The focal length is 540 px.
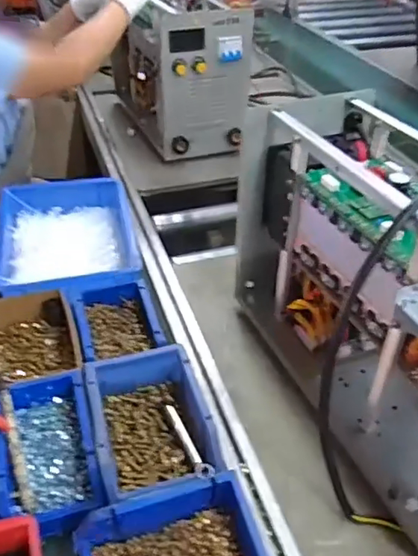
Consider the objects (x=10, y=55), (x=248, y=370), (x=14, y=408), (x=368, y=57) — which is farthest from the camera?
(x=368, y=57)

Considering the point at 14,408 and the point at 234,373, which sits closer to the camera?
the point at 14,408

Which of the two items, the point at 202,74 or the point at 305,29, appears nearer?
the point at 202,74

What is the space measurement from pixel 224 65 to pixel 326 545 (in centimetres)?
95.0

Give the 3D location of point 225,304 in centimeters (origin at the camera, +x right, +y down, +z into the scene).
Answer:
(2.7, 4.3, 85.7)

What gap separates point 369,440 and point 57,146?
1.343 m

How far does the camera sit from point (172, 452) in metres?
0.590

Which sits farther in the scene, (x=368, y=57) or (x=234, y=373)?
(x=368, y=57)

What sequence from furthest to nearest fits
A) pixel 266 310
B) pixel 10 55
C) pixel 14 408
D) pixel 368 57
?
pixel 368 57, pixel 10 55, pixel 266 310, pixel 14 408

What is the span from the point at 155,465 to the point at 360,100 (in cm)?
52.1

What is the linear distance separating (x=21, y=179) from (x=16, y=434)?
2.953 ft

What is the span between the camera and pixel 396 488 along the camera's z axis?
0.571m

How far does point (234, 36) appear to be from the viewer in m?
1.129

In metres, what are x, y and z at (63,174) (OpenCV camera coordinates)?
(-0.457, -0.324, 1.708)

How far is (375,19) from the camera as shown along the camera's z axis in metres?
2.495

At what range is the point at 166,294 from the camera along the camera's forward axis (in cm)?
89.3

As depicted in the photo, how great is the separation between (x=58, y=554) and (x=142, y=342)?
0.880 ft

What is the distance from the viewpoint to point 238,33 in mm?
1131

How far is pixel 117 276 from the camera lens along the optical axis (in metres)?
0.790

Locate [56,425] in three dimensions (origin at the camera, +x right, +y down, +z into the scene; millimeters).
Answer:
(-174, 168, 606)

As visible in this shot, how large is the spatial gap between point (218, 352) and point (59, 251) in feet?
1.032

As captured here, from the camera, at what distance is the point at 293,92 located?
5.191 ft

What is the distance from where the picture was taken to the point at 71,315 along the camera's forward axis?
0.708 m
